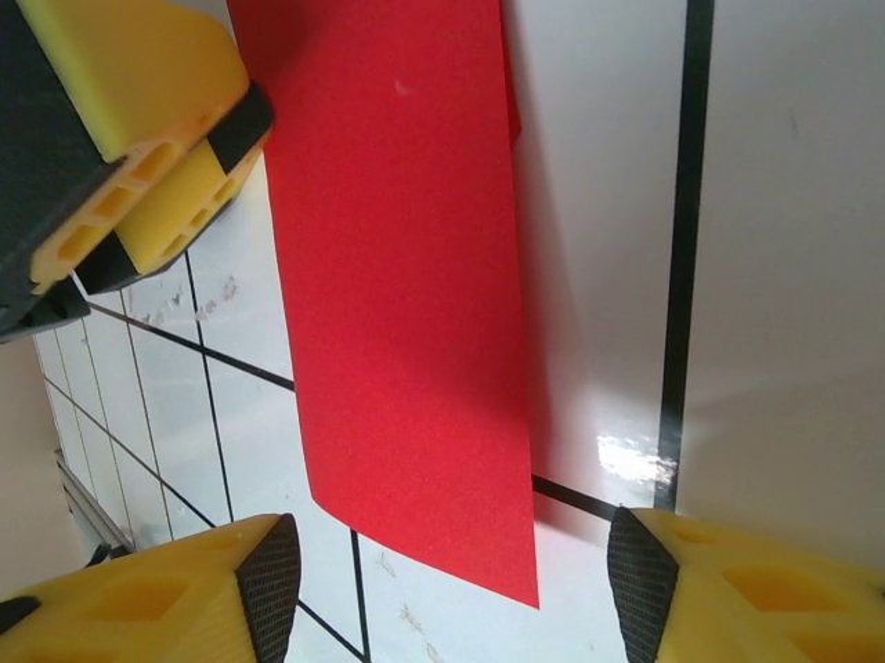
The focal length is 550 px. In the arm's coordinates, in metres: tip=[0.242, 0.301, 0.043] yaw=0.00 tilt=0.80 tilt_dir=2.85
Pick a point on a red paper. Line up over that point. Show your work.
Red paper: at (389, 152)
Spot straight below the gripper: (559, 471)
Gap right in the image ≈ -0.045 m
Gap up in the image ≈ 0.067 m
Image right, in the arm's axes = (cos(yaw), sin(yaw)) = (cos(0.00), sin(0.00)) = (1.000, 0.000)
Image up, in the arm's axes = (-sin(yaw), cos(yaw)) = (0.000, 1.000)
Move = gap right × image right + gap up × image up = -0.045 × (1.000, 0.000) + 0.067 × (0.000, 1.000) = (-0.045, 0.067) m
Target = tip + move = (0.242, 0.301) + (-0.045, 0.067) = (0.197, 0.368) m
Distance to move = √((-0.045)² + 0.067²) = 0.081 m
Lined up already (within 0.02 m)? 0.081 ≥ 0.02, so no
